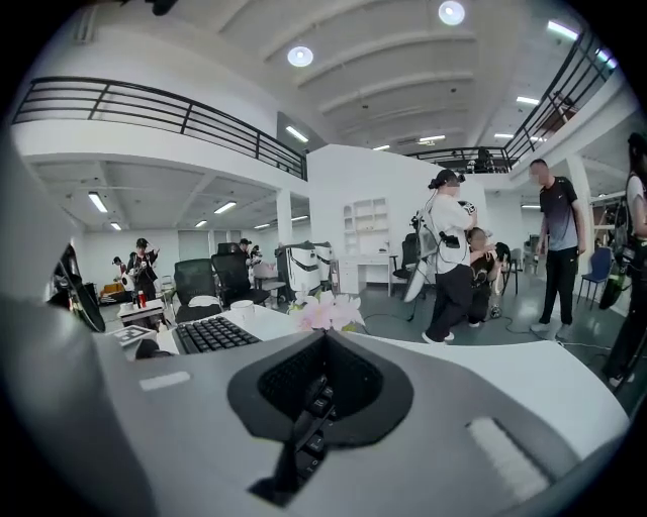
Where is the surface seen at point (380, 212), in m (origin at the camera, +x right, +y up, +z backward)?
(1.040, 0.842, -2.799)

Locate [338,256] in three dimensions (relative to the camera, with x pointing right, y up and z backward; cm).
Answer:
(25.3, -2.1, -335.8)

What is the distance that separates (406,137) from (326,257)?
6.08 metres

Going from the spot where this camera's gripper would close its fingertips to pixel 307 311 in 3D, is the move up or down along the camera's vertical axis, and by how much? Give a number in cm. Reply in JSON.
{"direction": "down", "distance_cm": 4.9}

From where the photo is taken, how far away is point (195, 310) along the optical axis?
1.27m

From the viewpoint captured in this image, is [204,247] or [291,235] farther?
[204,247]

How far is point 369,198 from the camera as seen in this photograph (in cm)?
290.3

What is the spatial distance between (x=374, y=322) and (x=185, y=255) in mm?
6422

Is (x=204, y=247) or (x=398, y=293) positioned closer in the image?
(x=398, y=293)

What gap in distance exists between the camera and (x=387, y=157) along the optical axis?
2.64 m

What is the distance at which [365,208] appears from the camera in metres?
2.95

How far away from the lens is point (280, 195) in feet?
9.96

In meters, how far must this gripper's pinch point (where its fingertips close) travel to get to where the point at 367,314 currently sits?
2.06

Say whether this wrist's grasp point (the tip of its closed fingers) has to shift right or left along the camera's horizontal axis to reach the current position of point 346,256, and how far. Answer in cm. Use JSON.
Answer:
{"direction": "right", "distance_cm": 37.0}

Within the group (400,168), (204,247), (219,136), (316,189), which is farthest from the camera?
(204,247)

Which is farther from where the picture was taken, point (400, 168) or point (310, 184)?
point (310, 184)

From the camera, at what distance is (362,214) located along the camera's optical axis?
117.51 inches

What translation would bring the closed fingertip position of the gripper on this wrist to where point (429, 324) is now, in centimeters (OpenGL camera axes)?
(118.7, -74.0, -137.4)

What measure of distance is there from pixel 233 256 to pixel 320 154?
3127 millimetres

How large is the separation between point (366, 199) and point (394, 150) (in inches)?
179.77

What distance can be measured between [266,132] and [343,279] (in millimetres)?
3654

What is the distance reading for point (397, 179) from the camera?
2.61 metres

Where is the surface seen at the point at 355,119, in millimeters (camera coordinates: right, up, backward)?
(1025, 4904, -4347)

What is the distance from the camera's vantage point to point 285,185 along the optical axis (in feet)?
9.98

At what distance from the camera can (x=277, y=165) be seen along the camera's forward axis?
3126 millimetres

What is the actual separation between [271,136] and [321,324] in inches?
153.10

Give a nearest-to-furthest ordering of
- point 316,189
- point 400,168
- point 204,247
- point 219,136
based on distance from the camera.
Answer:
point 219,136 → point 400,168 → point 316,189 → point 204,247
